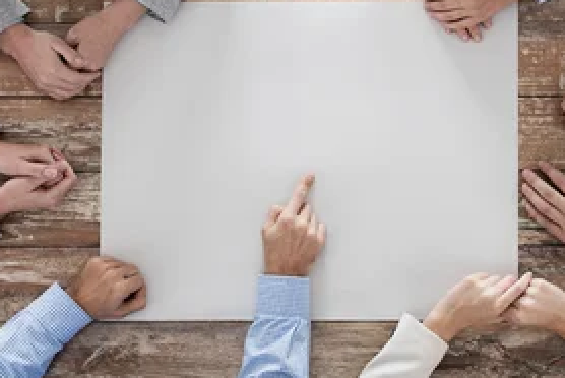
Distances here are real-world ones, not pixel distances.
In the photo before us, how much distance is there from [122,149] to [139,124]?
1.8 inches

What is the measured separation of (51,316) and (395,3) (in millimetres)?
701

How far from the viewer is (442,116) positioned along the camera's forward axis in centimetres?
152

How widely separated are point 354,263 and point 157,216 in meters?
0.31

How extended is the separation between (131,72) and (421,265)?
53 centimetres

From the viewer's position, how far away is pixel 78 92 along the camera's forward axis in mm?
1537

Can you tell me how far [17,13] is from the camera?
1.53 meters

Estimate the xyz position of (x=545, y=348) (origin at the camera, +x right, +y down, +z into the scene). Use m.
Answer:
(0.39, 0.24, 1.50)

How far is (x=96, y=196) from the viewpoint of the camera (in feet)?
5.04

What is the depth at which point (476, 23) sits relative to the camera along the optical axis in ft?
4.96

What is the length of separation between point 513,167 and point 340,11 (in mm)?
357

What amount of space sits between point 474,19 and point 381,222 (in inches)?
13.3

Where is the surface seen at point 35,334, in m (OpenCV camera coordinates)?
(-0.36, 0.21, 1.48)

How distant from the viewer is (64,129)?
1.55 meters

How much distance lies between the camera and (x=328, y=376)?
1.53 meters

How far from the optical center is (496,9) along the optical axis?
1520 millimetres

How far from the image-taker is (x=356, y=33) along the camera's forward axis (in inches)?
60.5

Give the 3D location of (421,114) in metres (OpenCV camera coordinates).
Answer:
(0.21, -0.11, 1.52)
